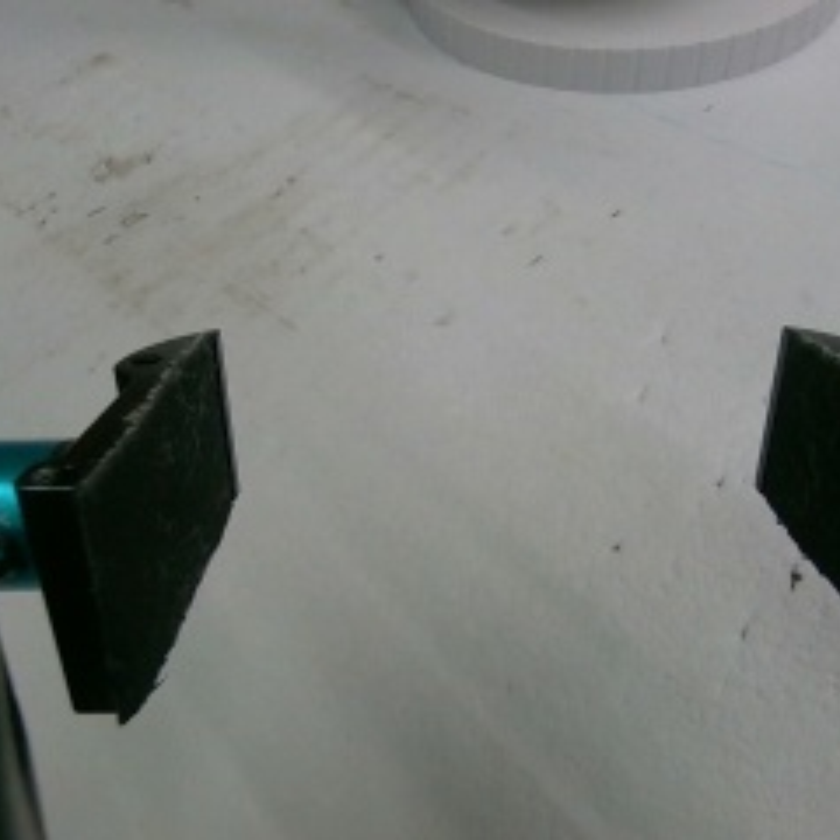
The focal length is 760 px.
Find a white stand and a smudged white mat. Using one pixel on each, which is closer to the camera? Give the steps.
White stand: pixel (624, 43), depth ≈ 24.7 cm
Smudged white mat: pixel (484, 351), depth ≈ 19.3 cm
Compare the depths: 19.3 < 24.7
Closer: smudged white mat
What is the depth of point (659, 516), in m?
0.162
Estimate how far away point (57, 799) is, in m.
0.140
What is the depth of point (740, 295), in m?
0.196
